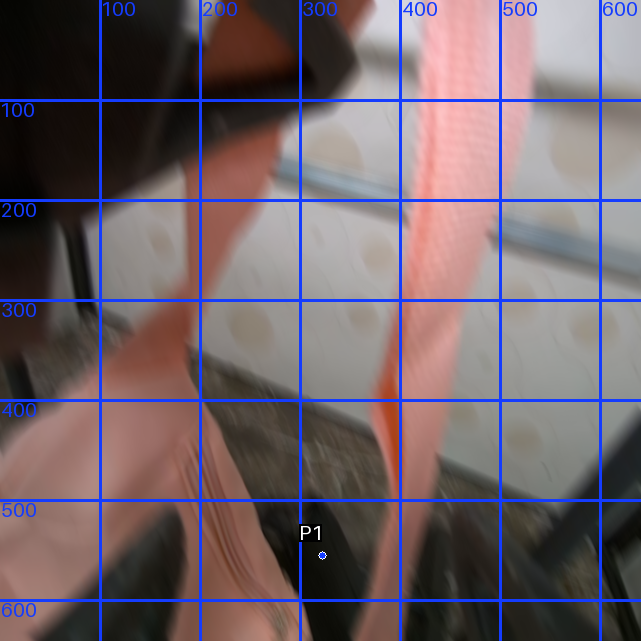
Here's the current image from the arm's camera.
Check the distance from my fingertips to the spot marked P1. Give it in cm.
35.5 centimeters
